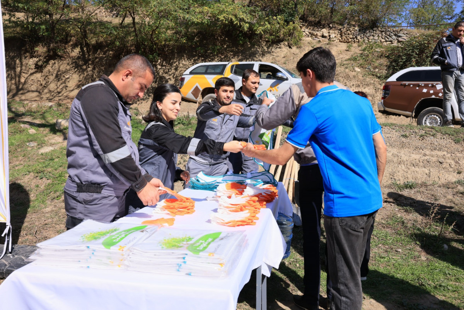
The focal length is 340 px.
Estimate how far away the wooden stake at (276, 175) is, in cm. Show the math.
Endpoints: (281, 165), (277, 181)
True span ≈ 32.9 cm
Apparent span = √((281 - 277)² + (181 - 165)²) = 16 px
Depth = focal length × true span / apparent span = 340 × 32.9 / 16 = 699.1 cm
